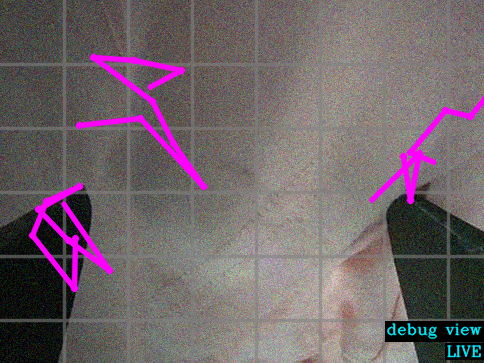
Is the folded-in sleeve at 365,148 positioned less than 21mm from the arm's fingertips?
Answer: No.
